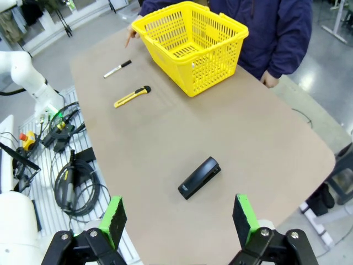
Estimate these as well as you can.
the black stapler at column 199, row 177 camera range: 46 cm.
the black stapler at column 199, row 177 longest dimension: 11 cm.
